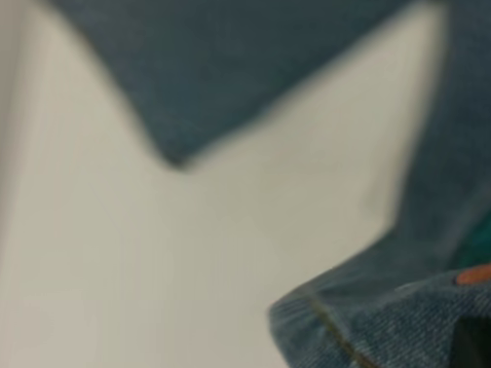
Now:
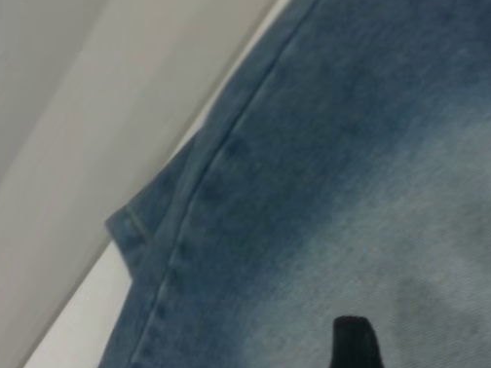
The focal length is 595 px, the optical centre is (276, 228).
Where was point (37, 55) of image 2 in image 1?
out of view
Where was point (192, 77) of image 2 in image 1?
out of view
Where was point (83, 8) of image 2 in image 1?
out of view
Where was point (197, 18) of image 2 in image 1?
out of view
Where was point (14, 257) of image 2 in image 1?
out of view
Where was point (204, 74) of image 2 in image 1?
out of view
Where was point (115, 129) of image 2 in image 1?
out of view
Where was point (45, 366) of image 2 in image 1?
[12, 130]
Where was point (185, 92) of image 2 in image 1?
out of view
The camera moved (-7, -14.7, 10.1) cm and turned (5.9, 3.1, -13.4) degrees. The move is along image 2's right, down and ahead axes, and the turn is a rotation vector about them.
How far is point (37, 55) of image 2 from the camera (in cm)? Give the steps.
In image 1: out of view, so can't triangulate
Estimated depth: about 29.4 cm
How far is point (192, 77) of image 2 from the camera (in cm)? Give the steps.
In image 1: out of view, so can't triangulate
Estimated depth: about 29.0 cm
